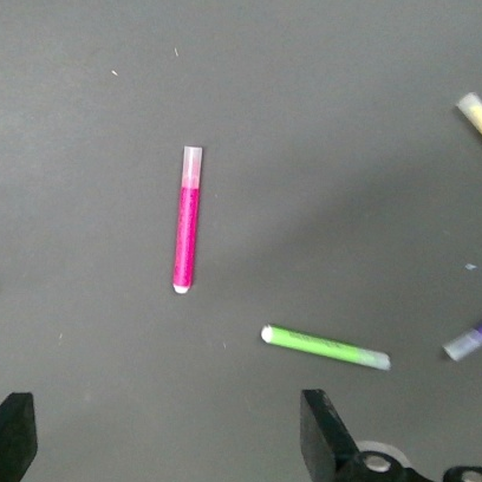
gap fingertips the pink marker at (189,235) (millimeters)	263
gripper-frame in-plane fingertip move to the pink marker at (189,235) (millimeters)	right by 2 / up by 51
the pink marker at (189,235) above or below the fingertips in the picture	above
